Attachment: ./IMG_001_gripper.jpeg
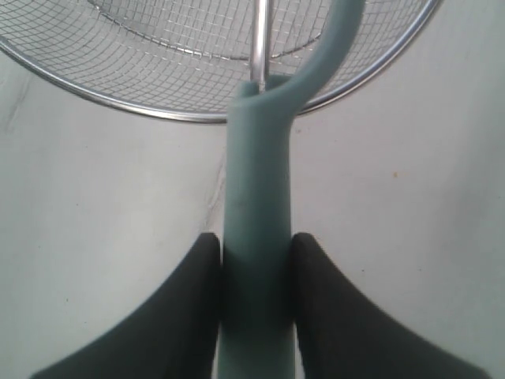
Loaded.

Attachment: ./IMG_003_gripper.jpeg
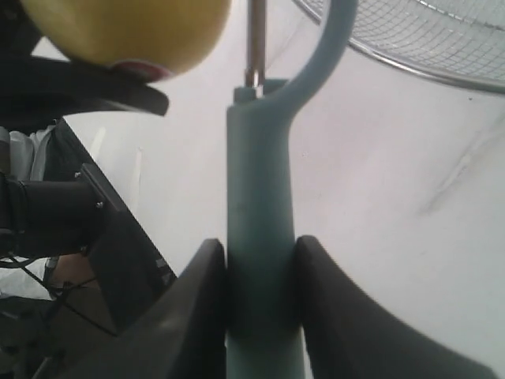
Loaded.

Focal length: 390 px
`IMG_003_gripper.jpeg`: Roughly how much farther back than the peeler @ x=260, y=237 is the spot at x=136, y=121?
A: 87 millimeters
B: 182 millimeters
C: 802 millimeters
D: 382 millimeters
D
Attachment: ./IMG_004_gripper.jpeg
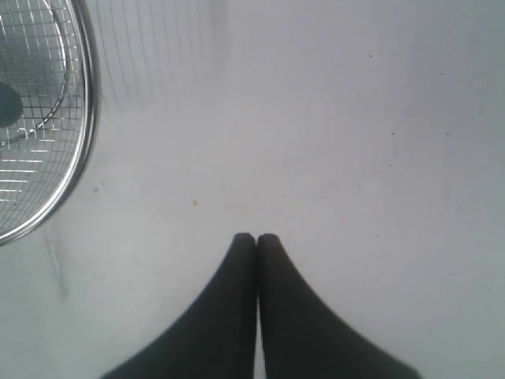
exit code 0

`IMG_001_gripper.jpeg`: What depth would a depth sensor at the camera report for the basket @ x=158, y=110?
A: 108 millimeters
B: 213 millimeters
B
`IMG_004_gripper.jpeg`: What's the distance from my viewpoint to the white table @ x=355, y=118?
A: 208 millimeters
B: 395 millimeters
A
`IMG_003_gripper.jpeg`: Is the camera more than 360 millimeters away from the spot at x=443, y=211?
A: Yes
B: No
B
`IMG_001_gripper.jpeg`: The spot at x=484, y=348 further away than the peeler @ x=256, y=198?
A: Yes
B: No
A
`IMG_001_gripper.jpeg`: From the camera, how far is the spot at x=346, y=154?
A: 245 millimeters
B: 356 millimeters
A
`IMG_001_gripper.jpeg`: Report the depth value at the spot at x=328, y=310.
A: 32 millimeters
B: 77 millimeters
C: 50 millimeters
B
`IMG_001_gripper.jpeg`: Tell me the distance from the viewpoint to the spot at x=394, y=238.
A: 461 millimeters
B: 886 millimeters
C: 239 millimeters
C
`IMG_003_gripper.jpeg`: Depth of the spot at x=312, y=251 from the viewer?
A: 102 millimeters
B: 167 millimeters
A
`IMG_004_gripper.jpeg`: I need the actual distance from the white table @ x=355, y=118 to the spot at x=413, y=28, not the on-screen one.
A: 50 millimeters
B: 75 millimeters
A
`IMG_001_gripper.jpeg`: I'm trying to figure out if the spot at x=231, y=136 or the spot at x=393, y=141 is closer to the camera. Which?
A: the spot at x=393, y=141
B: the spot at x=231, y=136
B
